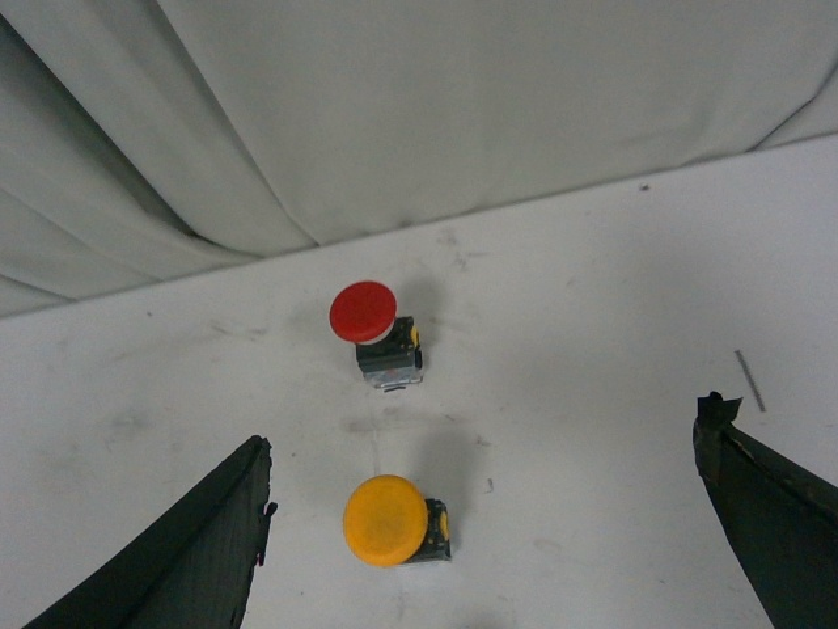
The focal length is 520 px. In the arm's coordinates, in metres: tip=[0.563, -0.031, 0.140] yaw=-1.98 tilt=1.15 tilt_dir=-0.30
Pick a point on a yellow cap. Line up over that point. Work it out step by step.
Yellow cap: at (385, 516)
Going straight down, the gripper lands at: (531, 594)
Error right in the picture ≈ -0.055 m
Error up in the picture ≈ 0.022 m
Picture right, in the arm's axes = (cos(yaw), sin(yaw)) = (cos(-1.98), sin(-1.98)) = (-0.398, -0.917)
Picture up, in the arm's axes = (-sin(yaw), cos(yaw)) = (0.917, -0.398)
Move = error right * picture right + error up * picture up = -0.055 * (-0.398, -0.917) + 0.022 * (0.917, -0.398) = (0.042, 0.042) m
Goal = tip + move = (0.563, -0.031) + (0.042, 0.042) = (0.605, 0.011) m
Distance to move = sqrt(0.042^2 + 0.042^2) = 0.059 m
Lined up to begin with (within 0.02 m)? 0.059 >= 0.02, so no
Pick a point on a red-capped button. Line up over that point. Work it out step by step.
Red-capped button: at (362, 313)
Going straight down, the gripper lands at: (531, 594)
Error right in the picture ≈ -0.071 m
Error up in the picture ≈ 0.128 m
Picture right, in the arm's axes = (cos(yaw), sin(yaw)) = (cos(-1.98), sin(-1.98)) = (-0.398, -0.917)
Picture up, in the arm's axes = (-sin(yaw), cos(yaw)) = (0.917, -0.398)
Move = error right * picture right + error up * picture up = -0.071 * (-0.398, -0.917) + 0.128 * (0.917, -0.398) = (0.146, 0.014) m
Goal = tip + move = (0.563, -0.031) + (0.146, 0.014) = (0.709, -0.017) m
Distance to move = sqrt(0.146^2 + 0.014^2) = 0.147 m
Lined up to begin with (within 0.02 m)? 0.147 >= 0.02, so no
